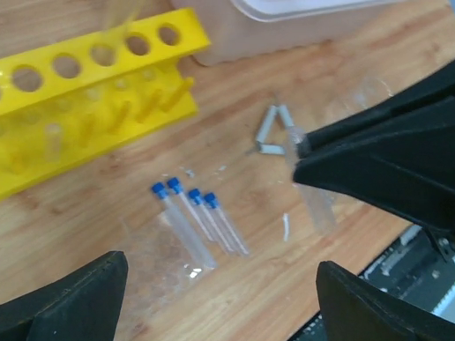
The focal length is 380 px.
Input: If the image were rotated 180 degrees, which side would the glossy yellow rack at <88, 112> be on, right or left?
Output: right
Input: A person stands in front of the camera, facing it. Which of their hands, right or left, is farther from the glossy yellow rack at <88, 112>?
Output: left
